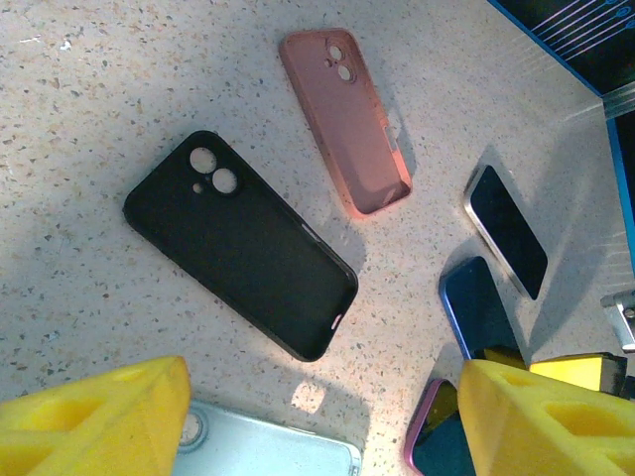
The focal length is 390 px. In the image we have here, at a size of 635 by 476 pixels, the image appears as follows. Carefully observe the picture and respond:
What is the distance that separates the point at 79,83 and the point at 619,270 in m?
0.716

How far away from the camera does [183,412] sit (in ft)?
0.297

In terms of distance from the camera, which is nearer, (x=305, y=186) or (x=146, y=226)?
(x=146, y=226)

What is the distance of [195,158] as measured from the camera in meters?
0.231

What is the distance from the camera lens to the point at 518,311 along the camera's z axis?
1.320 ft

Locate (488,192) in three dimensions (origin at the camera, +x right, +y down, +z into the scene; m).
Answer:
(0.176, -0.046, 0.395)

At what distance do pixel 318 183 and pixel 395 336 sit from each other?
0.429 feet

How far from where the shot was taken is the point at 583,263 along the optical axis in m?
0.519

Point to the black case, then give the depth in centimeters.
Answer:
[243, 248], 23.7 centimeters

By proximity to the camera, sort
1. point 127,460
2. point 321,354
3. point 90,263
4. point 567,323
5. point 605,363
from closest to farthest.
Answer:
point 127,460 < point 90,263 < point 321,354 < point 605,363 < point 567,323

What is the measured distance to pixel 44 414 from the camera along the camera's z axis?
67 millimetres

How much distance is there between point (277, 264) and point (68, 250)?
4.48 inches

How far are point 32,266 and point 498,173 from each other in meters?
0.433

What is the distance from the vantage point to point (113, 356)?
0.620ft

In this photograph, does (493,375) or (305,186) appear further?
(305,186)

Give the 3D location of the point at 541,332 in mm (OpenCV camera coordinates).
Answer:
(246, 105, 421)

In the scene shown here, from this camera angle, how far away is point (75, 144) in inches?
7.81

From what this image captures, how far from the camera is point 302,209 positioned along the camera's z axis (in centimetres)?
27.1
